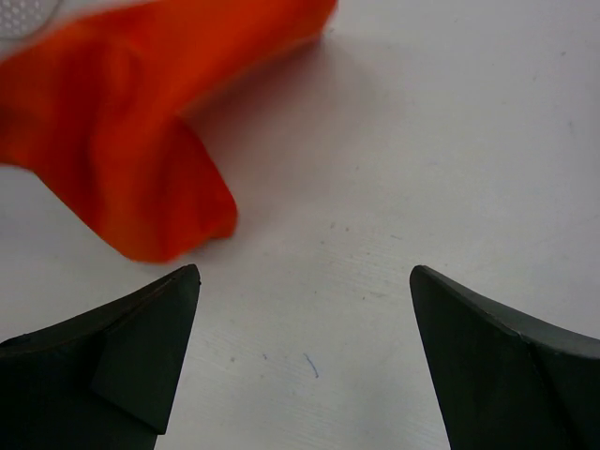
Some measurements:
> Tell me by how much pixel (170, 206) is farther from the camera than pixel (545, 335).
approximately 25.3 cm
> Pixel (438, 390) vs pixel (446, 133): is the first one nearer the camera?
yep
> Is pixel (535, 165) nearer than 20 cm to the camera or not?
nope
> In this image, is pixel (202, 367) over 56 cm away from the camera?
nope
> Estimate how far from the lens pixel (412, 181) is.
approximately 36.7 cm
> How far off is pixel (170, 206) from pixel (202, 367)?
approximately 15.6 cm
